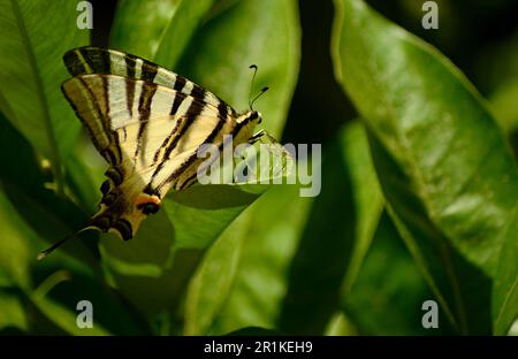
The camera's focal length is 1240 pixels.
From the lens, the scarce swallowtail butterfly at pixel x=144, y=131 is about 9.8 inches away.
